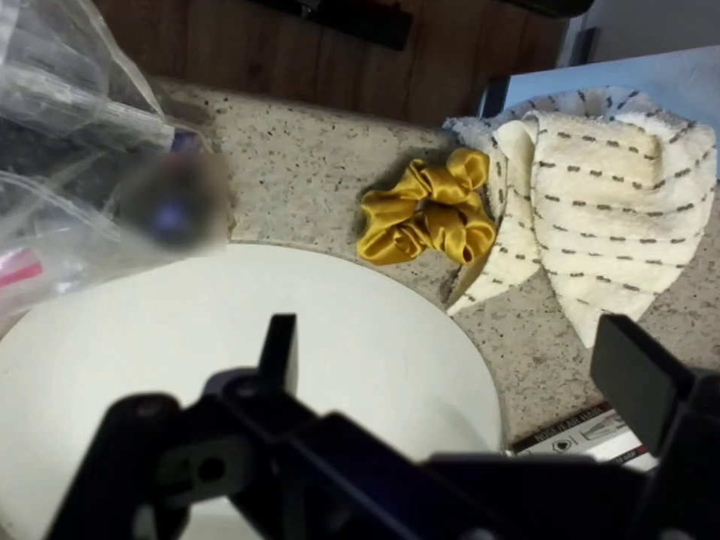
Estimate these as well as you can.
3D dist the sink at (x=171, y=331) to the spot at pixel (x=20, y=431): 0.141 m
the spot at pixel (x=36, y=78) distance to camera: 0.303 m
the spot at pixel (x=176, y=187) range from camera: 0.316 m
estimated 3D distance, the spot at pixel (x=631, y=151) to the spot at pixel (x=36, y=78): 0.371 m
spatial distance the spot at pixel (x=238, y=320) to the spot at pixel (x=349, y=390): 0.114 m
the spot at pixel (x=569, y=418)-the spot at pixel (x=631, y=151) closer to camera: the spot at pixel (x=631, y=151)
